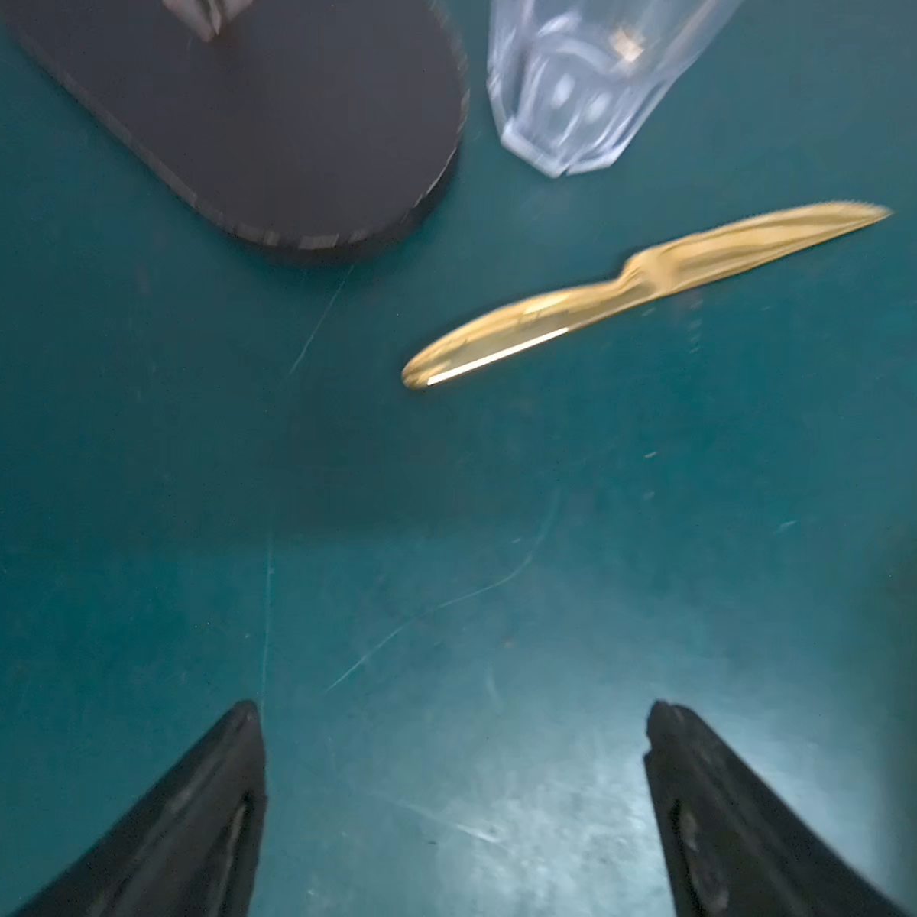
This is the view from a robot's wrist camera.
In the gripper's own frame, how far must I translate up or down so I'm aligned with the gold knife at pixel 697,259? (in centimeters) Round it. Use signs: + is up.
6
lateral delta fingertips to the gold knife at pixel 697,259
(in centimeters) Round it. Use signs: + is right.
10
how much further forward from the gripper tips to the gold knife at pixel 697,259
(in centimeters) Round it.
16
